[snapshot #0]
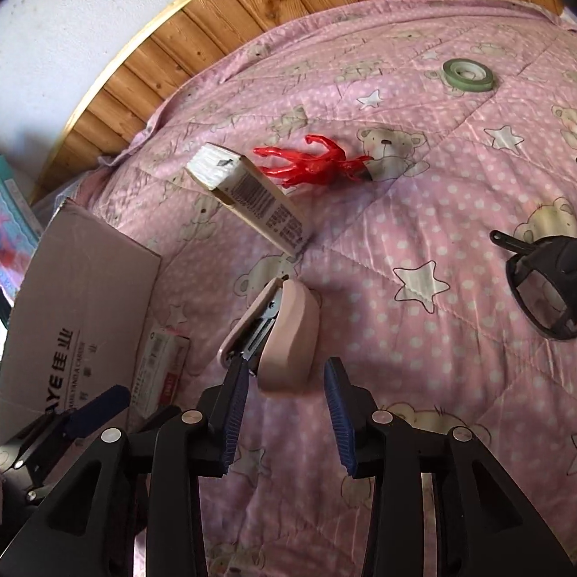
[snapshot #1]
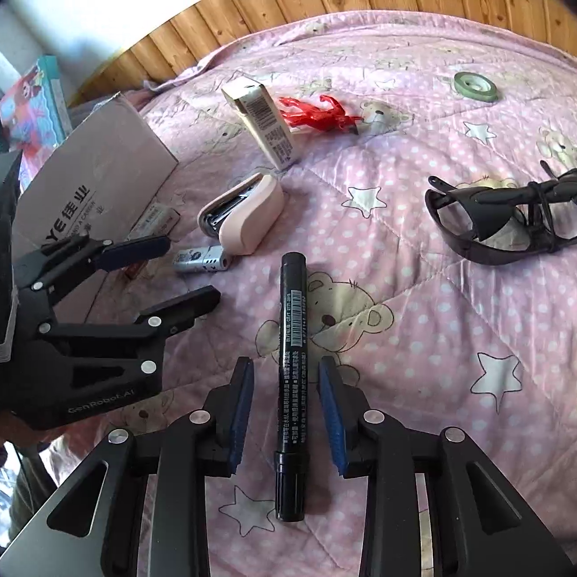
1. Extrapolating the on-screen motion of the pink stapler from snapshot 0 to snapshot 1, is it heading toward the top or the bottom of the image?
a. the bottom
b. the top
b
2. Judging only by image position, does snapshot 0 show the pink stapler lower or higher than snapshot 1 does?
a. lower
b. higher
a
